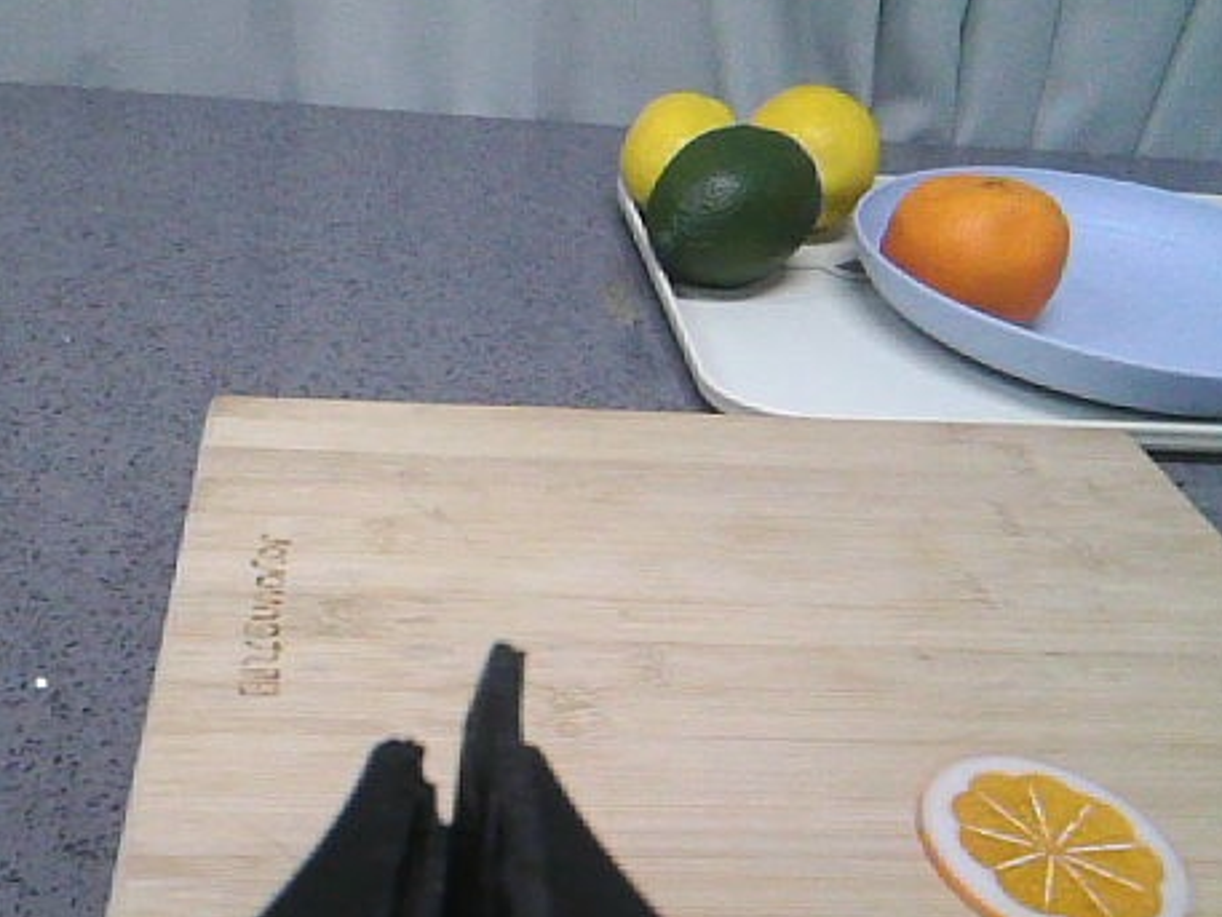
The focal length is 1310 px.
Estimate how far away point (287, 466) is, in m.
0.42
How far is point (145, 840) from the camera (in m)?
0.28
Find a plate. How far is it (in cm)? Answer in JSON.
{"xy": [1183, 311], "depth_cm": 61.6}
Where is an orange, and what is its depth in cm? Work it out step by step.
Position in the image: (982, 236)
Edges: (906, 198), (1059, 274)
Apparent size = √((1059 - 906)² + (274 - 198)²) = 171 px
Real size ≈ 6.8 cm
Distance = focal length · real size / apparent size = 1310 · 6.8 / 171 = 52.1 cm
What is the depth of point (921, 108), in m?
0.80
